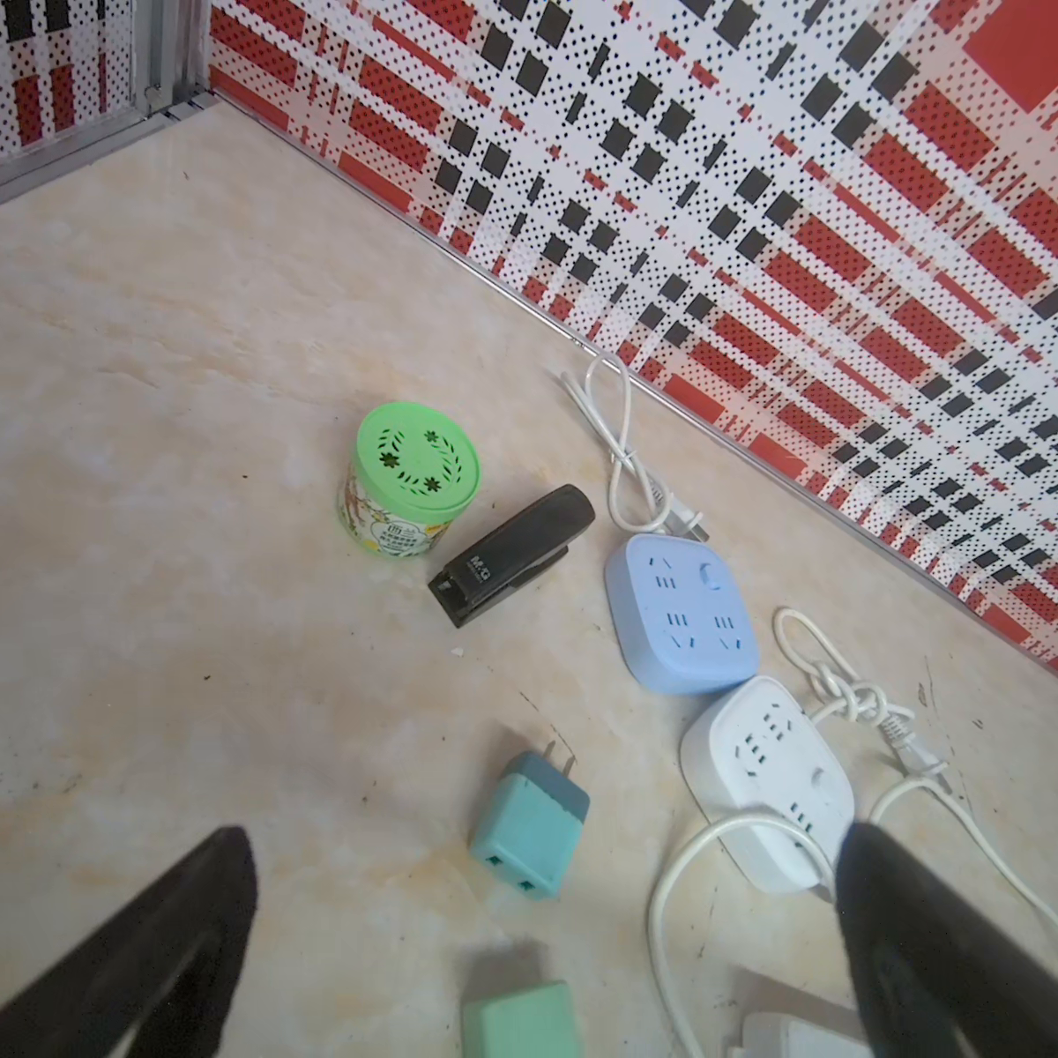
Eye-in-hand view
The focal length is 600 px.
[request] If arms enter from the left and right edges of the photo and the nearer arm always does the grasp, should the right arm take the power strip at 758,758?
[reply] yes
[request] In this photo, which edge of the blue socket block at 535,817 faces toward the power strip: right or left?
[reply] right
